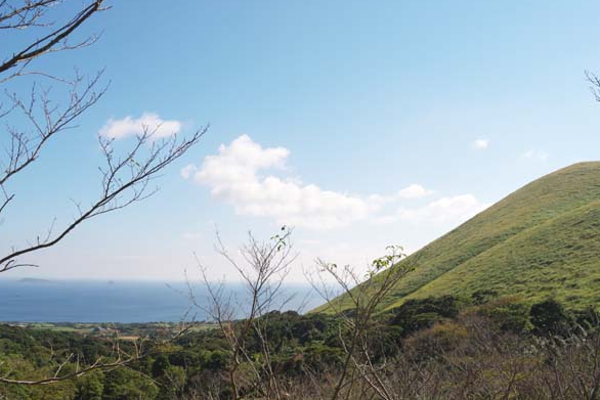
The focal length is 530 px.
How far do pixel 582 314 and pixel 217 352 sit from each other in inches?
1233

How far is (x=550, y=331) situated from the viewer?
143 ft

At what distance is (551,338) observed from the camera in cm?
3812

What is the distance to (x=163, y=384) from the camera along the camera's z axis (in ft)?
142

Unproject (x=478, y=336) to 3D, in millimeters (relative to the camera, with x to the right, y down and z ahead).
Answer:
(10477, 8153, 31921)

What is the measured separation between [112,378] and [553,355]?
111 ft

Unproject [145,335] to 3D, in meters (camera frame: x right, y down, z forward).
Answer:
(-1.54, 1.35, 5.10)

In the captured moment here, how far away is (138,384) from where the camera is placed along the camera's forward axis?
139 ft

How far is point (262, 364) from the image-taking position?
12.1 metres

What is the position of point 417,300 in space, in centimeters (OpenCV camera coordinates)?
(1386, 1220, 6431)

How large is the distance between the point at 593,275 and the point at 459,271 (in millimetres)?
21501

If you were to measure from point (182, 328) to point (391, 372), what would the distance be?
878 inches

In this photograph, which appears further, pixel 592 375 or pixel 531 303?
pixel 531 303

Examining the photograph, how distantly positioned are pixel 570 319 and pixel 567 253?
27.3 m

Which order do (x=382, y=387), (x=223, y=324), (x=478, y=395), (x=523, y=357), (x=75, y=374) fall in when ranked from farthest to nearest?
(x=523, y=357) > (x=478, y=395) > (x=382, y=387) > (x=223, y=324) > (x=75, y=374)

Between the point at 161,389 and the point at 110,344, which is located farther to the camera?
the point at 161,389

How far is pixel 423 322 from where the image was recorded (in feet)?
166

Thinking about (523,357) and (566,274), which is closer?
(523,357)

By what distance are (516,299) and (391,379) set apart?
37.5 meters

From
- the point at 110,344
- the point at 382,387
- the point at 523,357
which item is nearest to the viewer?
the point at 110,344

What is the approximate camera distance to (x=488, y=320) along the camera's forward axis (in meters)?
38.5

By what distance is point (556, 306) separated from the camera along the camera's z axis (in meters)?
48.7

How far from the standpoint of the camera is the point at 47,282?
718 cm
